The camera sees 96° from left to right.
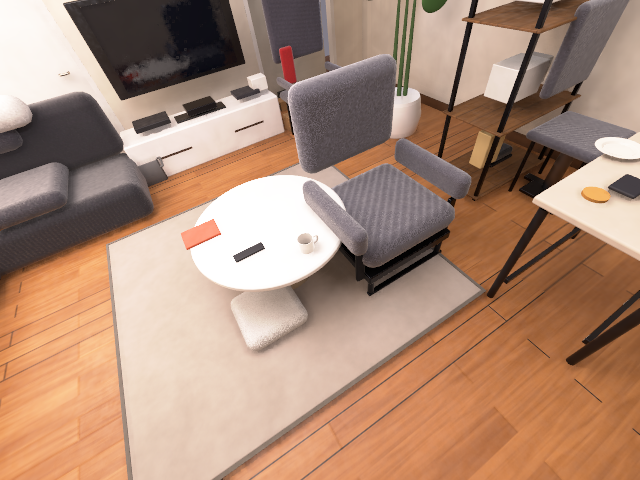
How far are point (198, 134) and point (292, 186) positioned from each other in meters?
1.715

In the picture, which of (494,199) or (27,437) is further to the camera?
(494,199)

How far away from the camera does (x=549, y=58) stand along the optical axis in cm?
208.6

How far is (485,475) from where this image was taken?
1.301m

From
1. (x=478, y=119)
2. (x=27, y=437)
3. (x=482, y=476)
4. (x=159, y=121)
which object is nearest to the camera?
(x=482, y=476)

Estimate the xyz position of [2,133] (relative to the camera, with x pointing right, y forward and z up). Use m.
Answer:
(-2.507, 2.283, 0.841)

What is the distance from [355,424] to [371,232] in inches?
40.28

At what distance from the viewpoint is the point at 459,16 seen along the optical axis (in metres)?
2.893

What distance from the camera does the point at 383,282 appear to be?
1987mm

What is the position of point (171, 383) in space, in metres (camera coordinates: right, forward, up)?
(-0.873, 1.700, -0.844)

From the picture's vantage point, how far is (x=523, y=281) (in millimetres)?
1917

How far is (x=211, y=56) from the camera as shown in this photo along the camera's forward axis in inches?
115.14

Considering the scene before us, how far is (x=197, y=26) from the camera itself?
2.725 meters

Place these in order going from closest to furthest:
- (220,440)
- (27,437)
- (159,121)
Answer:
(220,440)
(27,437)
(159,121)

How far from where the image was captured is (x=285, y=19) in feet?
9.077

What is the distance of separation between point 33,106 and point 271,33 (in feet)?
6.977

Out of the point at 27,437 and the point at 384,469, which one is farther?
the point at 27,437

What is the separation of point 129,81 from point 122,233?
1.427 meters

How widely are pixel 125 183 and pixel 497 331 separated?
3072mm

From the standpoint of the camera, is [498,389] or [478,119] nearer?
[498,389]

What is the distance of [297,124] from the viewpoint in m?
1.627

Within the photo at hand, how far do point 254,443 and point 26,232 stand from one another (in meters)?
2.451

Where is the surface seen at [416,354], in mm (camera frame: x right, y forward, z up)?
(561, 1681, -666)
